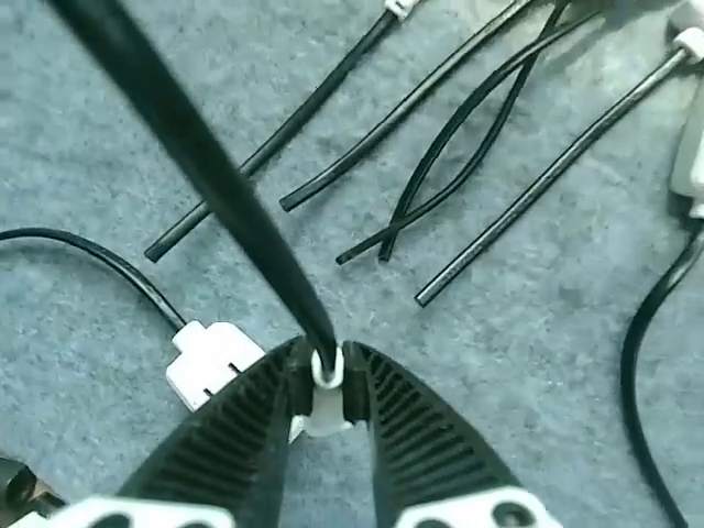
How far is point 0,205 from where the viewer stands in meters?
0.202

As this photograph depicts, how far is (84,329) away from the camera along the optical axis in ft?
0.648

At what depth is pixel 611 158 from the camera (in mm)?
183

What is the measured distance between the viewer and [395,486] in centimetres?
8.4

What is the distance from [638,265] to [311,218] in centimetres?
12.1

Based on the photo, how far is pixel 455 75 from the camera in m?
0.189

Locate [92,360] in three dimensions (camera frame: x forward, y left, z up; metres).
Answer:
(0.197, 0.107, -0.038)

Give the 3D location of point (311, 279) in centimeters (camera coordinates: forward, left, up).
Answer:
(19.1, 2.0, -0.6)

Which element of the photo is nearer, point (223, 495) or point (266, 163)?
point (223, 495)

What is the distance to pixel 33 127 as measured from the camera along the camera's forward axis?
0.202 meters

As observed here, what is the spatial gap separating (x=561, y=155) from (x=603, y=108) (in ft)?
0.079

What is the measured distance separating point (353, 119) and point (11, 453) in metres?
0.191

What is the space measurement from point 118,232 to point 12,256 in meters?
0.046

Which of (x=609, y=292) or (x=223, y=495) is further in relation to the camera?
(x=609, y=292)

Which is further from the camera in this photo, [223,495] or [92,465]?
[92,465]

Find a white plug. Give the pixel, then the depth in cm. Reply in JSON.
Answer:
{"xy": [321, 416], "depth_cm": 12.3}

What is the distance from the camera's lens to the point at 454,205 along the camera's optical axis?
18.7 cm

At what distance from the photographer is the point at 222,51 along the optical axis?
0.197 m
